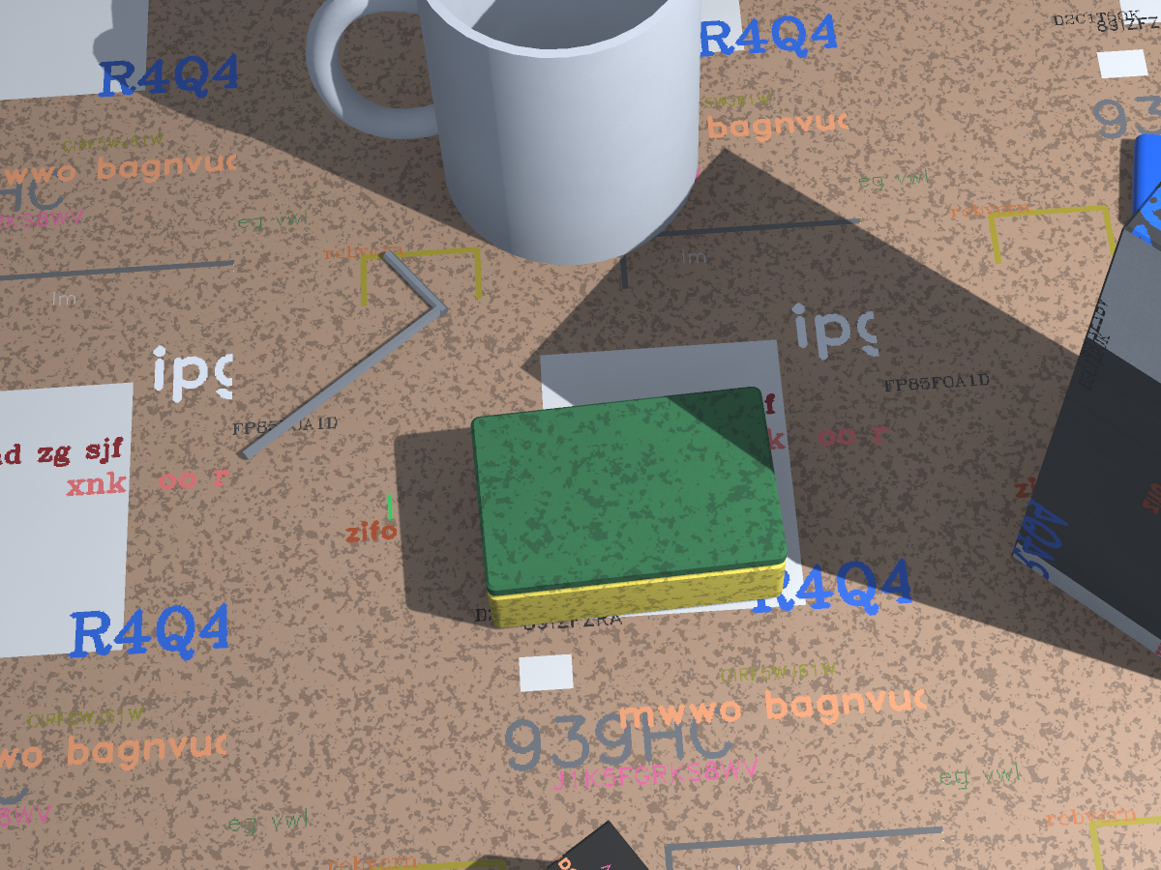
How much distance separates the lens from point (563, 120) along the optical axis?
64.7 cm

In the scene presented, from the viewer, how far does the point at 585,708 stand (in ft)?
2.132

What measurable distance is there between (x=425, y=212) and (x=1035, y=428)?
0.209 meters

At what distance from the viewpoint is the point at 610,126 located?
0.654m

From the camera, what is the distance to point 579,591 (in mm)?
641

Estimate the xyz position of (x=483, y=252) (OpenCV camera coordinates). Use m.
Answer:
(-0.032, -0.059, 0.722)

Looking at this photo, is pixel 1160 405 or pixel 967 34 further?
pixel 967 34

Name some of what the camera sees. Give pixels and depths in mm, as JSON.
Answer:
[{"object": "hex key", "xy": [366, 363], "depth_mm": 701}]

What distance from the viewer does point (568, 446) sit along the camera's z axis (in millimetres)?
654

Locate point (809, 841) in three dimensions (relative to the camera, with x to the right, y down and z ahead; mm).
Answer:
(65, 115, 629)

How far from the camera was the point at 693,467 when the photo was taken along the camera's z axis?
2.129 feet

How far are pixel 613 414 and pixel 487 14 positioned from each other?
5.85 inches

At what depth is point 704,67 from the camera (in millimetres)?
752

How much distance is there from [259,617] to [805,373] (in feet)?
0.608

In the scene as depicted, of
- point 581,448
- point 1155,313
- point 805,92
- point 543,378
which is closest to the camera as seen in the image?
point 1155,313

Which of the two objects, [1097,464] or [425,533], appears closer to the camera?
[1097,464]

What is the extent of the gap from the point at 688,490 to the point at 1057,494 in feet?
0.345

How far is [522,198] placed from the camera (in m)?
0.688
